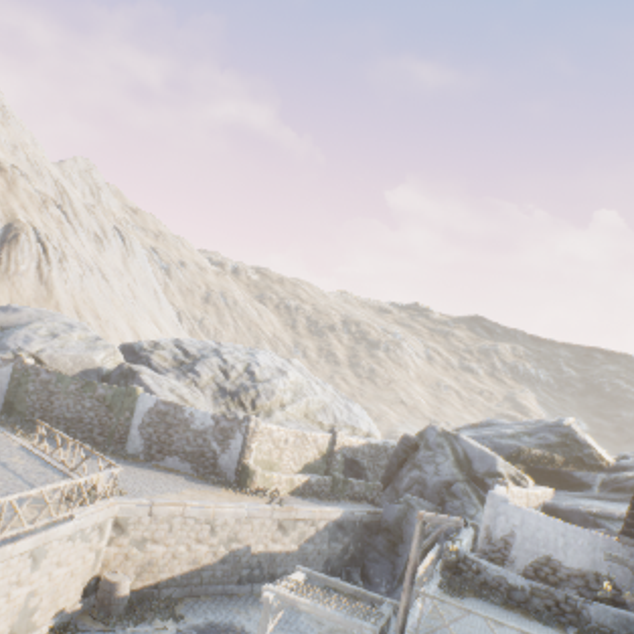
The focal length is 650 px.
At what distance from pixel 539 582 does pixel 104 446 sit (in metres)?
19.5

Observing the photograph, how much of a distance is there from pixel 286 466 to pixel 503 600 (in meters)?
12.5

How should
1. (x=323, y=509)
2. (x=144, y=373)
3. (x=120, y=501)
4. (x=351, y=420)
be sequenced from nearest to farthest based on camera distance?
1. (x=120, y=501)
2. (x=323, y=509)
3. (x=144, y=373)
4. (x=351, y=420)

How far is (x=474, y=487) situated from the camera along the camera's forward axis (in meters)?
32.3

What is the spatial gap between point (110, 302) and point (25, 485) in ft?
175

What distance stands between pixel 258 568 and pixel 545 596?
1090 centimetres

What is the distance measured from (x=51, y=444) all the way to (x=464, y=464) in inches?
784

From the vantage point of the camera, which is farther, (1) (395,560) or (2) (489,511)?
(1) (395,560)

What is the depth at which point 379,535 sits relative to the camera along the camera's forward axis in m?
31.1

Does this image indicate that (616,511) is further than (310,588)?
Yes

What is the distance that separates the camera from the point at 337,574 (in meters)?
30.3

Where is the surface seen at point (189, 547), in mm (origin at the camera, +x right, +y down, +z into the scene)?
(-4815, 8534, 23940)

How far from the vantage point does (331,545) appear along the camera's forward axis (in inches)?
1173

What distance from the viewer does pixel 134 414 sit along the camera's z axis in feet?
100

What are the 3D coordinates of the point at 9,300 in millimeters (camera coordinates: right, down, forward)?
(-27193, -1394, 54627)

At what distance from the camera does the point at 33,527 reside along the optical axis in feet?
54.5

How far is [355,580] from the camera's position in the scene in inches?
1208

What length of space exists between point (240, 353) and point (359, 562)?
56.4 ft

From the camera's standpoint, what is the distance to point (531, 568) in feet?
73.7

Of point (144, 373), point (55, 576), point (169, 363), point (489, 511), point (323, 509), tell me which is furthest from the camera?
point (169, 363)

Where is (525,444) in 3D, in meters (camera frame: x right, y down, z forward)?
(11.36, 7.05, 37.51)

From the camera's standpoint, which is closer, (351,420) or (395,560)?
(395,560)

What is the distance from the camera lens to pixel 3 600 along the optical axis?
51.5 feet
